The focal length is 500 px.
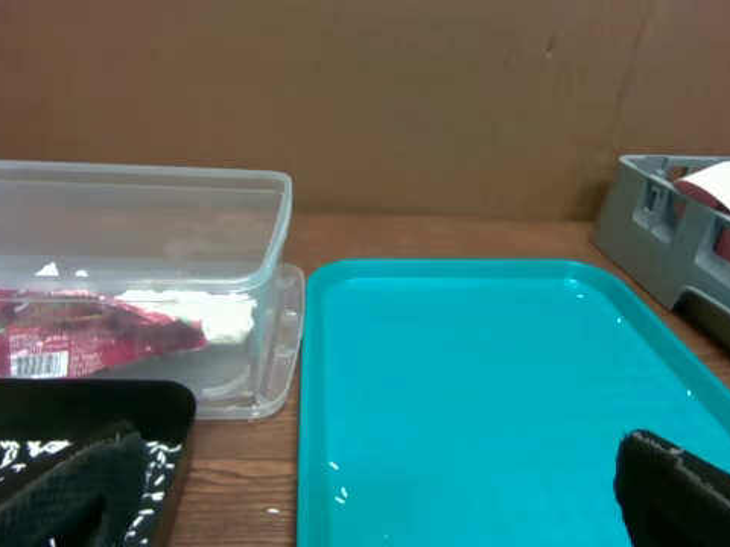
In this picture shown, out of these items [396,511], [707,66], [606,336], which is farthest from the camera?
[707,66]

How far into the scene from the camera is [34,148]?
585 millimetres

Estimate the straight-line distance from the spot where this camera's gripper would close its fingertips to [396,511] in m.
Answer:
0.198

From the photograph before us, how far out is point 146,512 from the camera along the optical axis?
0.257 m

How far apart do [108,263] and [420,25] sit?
1.277ft

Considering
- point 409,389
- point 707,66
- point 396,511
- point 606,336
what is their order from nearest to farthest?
1. point 396,511
2. point 409,389
3. point 606,336
4. point 707,66

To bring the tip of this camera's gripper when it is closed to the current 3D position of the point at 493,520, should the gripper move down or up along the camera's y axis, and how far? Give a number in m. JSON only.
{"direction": "down", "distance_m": 0.101}

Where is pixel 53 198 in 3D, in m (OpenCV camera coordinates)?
(-0.257, -0.062, 0.417)

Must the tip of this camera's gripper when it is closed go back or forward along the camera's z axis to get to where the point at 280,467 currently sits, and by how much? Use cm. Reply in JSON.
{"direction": "forward", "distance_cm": 19.6}

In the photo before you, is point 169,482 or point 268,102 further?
point 268,102

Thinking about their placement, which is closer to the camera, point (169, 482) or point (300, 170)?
point (169, 482)

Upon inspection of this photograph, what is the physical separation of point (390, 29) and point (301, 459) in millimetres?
436

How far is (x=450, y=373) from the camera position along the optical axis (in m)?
0.368

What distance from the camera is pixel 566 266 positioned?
1.617 feet

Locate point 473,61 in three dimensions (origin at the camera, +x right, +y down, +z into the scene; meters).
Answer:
(0.119, -0.232, 0.535)

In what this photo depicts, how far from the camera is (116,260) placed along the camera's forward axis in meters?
0.453

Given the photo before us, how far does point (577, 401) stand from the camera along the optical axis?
1.129 feet

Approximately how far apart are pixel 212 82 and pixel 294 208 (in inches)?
6.62

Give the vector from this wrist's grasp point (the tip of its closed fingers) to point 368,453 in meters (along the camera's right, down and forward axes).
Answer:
(0.000, 0.076, 0.206)

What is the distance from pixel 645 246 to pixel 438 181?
24.3 cm

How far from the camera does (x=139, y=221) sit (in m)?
0.431

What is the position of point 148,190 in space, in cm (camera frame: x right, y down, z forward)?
(-17.9, -6.9, 41.5)

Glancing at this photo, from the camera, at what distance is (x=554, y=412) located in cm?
33.5

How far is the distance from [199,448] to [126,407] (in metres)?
0.049

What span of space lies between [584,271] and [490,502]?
293 mm

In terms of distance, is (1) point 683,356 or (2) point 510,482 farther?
(1) point 683,356

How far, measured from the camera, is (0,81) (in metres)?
0.549
